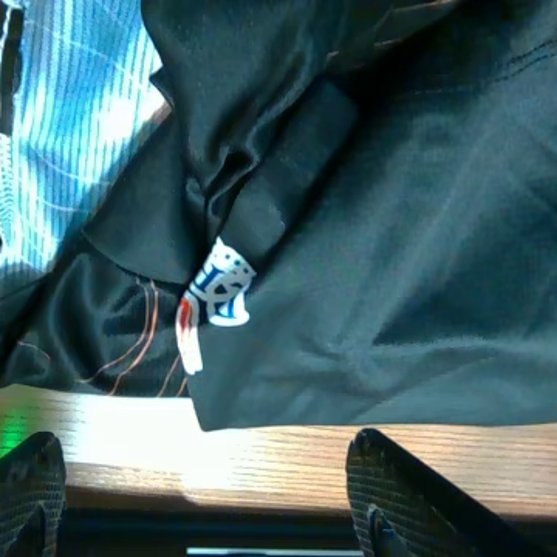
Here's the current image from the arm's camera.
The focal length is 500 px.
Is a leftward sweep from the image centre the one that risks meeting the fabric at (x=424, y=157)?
No.
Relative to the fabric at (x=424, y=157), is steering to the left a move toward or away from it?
Away from.
